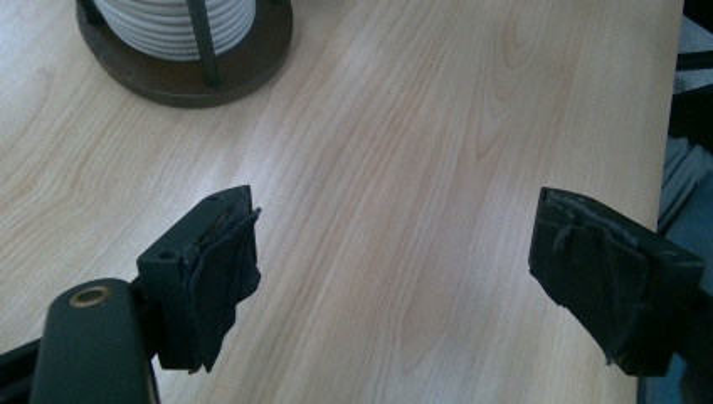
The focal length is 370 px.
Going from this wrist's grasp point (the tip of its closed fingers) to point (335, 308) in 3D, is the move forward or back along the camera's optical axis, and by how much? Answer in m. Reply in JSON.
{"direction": "forward", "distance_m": 0.063}

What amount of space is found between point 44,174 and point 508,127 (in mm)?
251

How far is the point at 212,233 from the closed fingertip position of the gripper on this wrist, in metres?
0.054

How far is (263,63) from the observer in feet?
0.639

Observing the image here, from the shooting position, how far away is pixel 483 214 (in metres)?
0.209

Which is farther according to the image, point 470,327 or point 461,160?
point 461,160

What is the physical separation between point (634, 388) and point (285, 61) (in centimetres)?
26.6

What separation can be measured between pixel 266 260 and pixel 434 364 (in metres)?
0.097

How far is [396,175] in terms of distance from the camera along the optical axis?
0.204m

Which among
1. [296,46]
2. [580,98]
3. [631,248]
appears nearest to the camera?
[631,248]

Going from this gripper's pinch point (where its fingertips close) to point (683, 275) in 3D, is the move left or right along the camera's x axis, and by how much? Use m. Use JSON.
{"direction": "right", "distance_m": 0.045}

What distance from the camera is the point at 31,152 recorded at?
6.61 inches

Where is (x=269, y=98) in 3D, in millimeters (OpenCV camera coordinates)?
(-48, -57, 202)

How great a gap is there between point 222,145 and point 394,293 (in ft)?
0.381

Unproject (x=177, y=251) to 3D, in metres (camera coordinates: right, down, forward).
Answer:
(-0.033, 0.009, 0.067)

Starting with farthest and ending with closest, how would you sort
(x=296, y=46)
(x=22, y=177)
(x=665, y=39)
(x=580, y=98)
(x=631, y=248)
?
(x=665, y=39) > (x=580, y=98) > (x=296, y=46) > (x=22, y=177) > (x=631, y=248)

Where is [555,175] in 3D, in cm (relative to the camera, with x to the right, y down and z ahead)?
(12.5, -1.6, 22.8)

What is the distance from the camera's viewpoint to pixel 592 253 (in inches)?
2.98

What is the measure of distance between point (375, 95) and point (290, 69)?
2.04 inches

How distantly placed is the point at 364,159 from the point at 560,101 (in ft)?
0.489

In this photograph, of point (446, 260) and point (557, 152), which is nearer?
point (446, 260)

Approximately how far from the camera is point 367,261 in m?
0.187

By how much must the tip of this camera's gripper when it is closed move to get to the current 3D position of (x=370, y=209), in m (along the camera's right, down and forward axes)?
(-0.002, -0.003, 0.082)

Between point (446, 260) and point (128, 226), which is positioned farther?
point (446, 260)

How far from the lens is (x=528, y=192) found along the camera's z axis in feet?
0.722

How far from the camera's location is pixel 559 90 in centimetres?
25.1

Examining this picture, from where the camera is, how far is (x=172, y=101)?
0.184m
